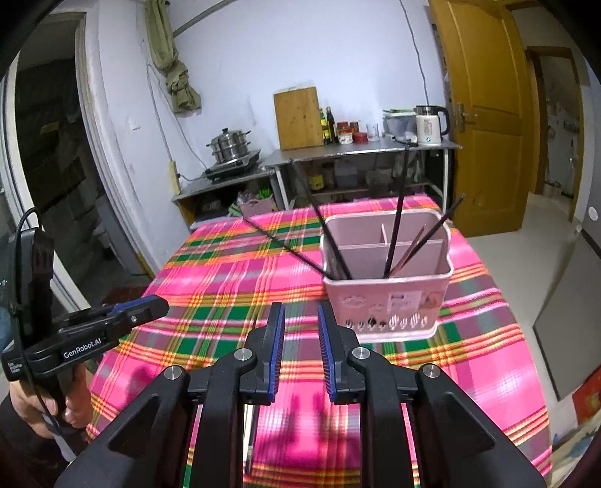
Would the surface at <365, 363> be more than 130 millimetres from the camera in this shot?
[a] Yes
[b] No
b
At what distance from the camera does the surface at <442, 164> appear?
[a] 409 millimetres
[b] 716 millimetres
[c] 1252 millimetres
c
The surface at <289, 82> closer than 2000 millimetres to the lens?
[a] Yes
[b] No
a
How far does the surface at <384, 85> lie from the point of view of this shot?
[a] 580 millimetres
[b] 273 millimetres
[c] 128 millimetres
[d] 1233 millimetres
d
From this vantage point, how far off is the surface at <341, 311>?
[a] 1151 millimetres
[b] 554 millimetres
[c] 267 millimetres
c
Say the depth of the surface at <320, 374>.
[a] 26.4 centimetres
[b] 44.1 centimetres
a
